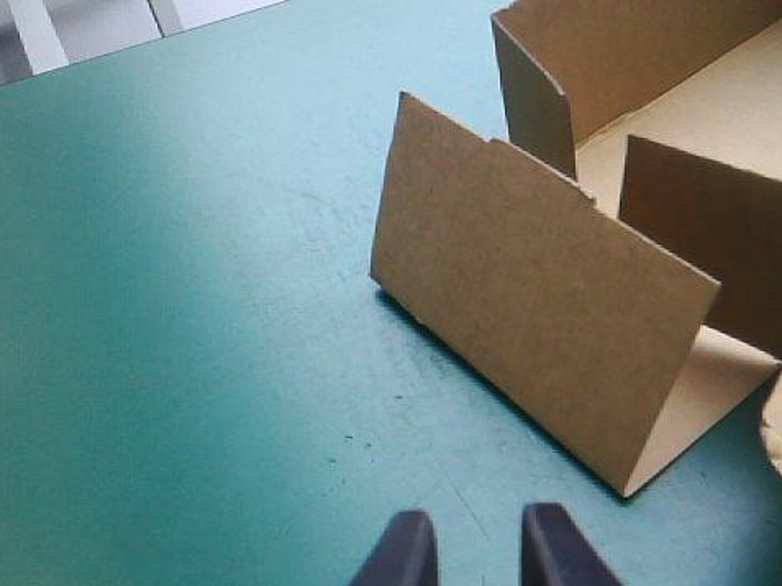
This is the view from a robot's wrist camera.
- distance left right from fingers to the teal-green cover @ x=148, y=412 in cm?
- left: 15.2 cm
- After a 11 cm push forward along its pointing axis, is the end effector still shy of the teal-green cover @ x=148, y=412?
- yes
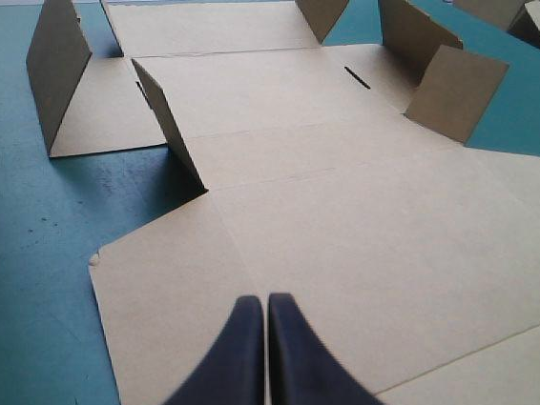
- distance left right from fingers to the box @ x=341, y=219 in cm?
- right: 7.0 cm
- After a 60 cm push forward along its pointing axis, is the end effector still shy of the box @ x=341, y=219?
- no
